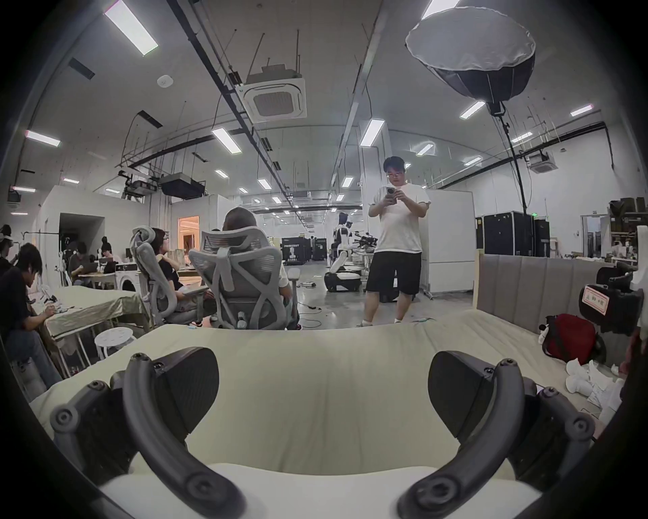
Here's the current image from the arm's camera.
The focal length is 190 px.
Q: Can you tell how far the spot at (408,407) is from the camera?
A: 0.37 m
Q: The spot at (204,225) closer than the spot at (279,305)? Yes or no?
A: no
Q: Camera distance of the spot at (291,151)?
A: 6.37 m
Q: Say which is nearer to the lens: the spot at (404,292) or the spot at (252,162).
A: the spot at (404,292)
Q: distance camera the spot at (469,151)
A: 5.55 m
Q: How far apart, point to point, are the spot at (204,225) and the spot at (291,151)?
A: 4.14 m
